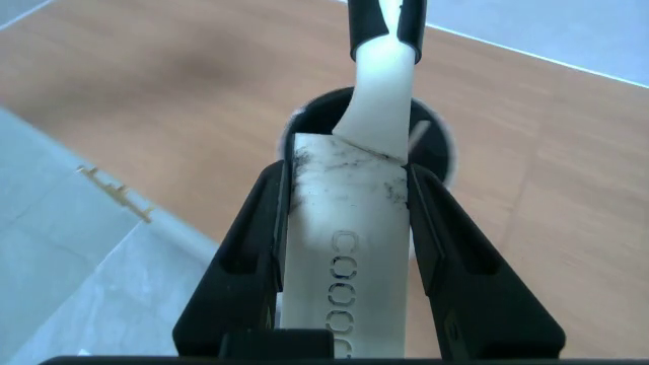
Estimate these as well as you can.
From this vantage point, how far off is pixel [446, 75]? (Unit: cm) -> roughly 57.8 centimetres
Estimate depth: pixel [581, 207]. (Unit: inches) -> roughly 16.5 inches
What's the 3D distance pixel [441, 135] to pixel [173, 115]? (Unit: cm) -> roughly 45.6 centimetres
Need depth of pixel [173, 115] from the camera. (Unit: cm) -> roughly 57.7 centimetres
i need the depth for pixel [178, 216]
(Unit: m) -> roughly 0.457 metres
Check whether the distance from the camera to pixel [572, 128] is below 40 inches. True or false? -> true
